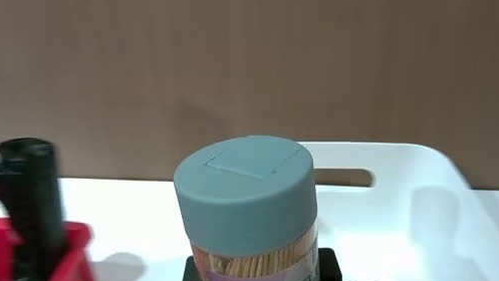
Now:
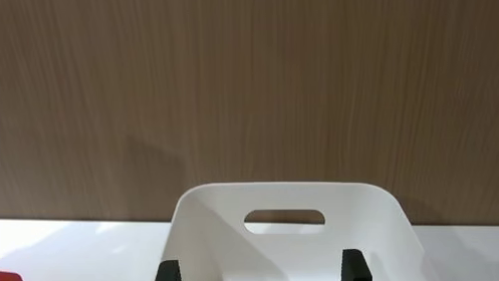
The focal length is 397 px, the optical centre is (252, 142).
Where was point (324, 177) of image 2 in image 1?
[370, 140]
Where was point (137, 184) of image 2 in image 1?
[185, 145]
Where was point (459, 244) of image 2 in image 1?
out of view
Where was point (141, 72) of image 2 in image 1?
[194, 35]
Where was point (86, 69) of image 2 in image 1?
[141, 32]
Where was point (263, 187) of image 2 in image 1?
[316, 147]
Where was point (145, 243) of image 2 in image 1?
hidden
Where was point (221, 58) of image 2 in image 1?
[274, 20]
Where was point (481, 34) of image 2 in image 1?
out of view
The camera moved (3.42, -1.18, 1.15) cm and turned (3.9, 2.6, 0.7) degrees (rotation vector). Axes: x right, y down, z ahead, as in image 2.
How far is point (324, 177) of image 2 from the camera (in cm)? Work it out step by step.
In image 1: (370, 140)
Lens distortion: small
Without the rotation = (370, 140) rotated by (-3.9, -2.6, -0.7) degrees = (351, 166)
Disparity in x = 351 − 324 = 27 px
Pixels from centre = 351 − 252 = 99 px
Depth = (focal length × move right − pixels from centre × move ahead) ÷ disparity = (397 × 3.42 − 99 × 1.15) ÷ 27 = (1357.74 − 113.85) ÷ 27 = 1243.89 ÷ 27 = 46.1 cm
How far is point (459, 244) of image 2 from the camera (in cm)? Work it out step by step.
In image 1: out of view, so can't triangulate
Depth by eye ≈ 45.9 cm
